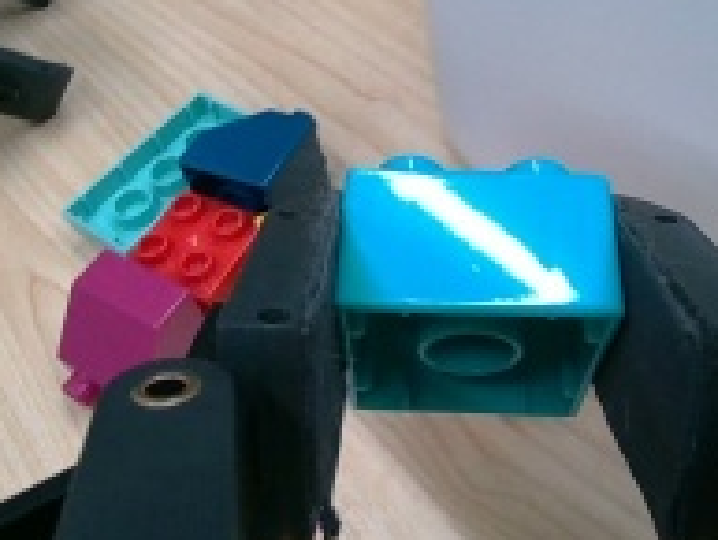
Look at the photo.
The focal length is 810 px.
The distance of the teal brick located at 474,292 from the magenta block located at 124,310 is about 5 inches.
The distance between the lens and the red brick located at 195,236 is 9 inches.
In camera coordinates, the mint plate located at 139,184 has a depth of 11 inches.
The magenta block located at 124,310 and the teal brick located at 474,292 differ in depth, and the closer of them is the teal brick.
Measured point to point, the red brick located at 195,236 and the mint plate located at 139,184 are 2 inches apart.
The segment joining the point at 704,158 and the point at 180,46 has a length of 9 inches.
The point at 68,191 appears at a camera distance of 11 inches.
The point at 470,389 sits 4 inches from the camera.
